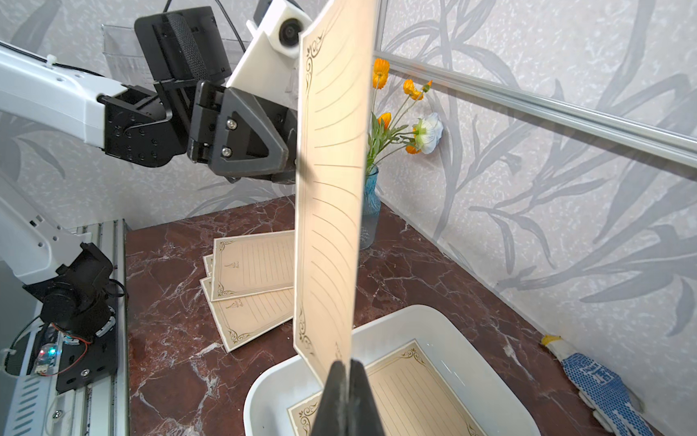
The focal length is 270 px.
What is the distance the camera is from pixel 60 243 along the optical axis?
1.245ft

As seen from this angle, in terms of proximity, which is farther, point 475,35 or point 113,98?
point 475,35

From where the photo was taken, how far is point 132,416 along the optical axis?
389mm

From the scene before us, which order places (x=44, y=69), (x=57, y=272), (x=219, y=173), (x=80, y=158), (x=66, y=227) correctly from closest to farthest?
(x=219, y=173), (x=44, y=69), (x=57, y=272), (x=80, y=158), (x=66, y=227)

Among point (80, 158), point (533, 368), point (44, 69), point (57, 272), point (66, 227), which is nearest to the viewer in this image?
point (44, 69)

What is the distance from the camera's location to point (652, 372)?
490mm

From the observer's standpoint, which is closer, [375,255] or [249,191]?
[375,255]

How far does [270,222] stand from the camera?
30.05 inches

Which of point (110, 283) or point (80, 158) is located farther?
point (80, 158)

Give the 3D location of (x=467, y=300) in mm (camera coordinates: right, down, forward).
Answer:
(271, 175, 635)

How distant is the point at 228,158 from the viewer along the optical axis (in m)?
0.225

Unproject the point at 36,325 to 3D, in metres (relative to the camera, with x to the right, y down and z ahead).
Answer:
(-0.538, 0.172, 0.468)

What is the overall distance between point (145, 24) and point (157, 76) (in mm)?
41

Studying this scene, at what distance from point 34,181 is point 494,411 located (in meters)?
0.968

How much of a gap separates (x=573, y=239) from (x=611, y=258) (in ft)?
0.202

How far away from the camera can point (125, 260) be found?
0.604 metres

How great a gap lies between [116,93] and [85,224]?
571 mm

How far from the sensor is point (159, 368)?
0.441 metres

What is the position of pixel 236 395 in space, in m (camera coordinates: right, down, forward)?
(-0.173, 0.255, 0.425)

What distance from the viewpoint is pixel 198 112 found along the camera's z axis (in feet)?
0.733

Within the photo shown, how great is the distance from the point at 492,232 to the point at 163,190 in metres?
0.851

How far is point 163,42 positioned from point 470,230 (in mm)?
704

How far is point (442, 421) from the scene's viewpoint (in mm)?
430
